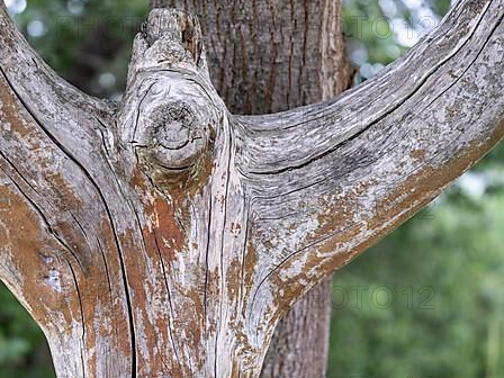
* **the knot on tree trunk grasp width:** 74 mm
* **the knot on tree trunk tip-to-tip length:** 130 mm
